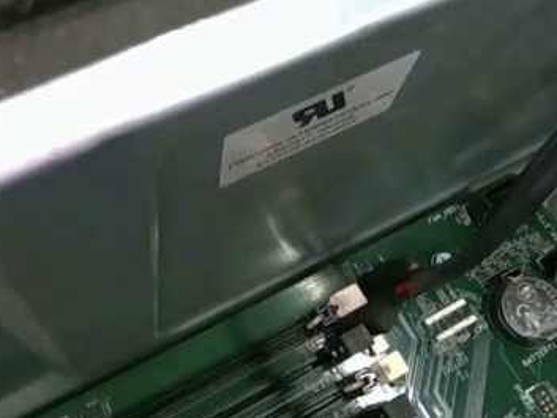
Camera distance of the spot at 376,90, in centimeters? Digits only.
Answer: 9.3
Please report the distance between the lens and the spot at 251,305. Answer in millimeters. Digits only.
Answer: 185
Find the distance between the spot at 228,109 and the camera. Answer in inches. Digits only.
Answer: 2.9
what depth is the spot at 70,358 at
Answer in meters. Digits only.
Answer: 0.142
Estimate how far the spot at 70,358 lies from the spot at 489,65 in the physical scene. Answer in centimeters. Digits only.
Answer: 10.8
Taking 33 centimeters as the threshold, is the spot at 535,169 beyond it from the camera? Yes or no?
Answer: no
